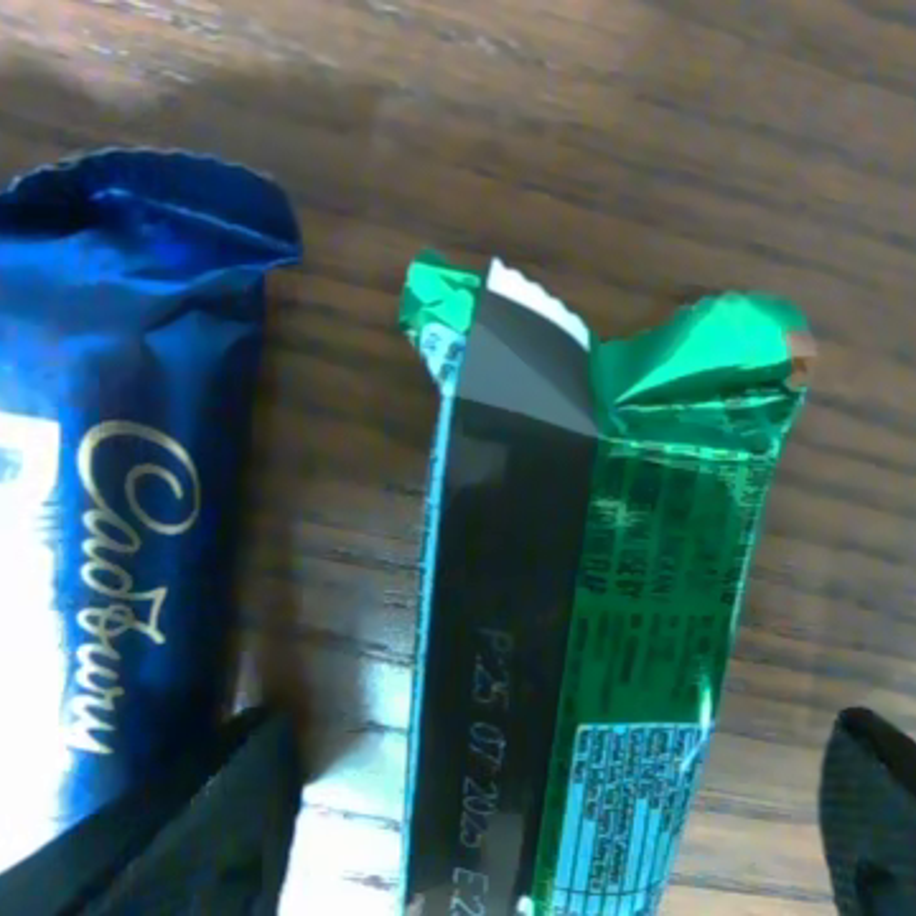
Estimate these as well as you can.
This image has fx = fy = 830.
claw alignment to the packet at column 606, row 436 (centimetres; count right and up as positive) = [0.5, 4.3]
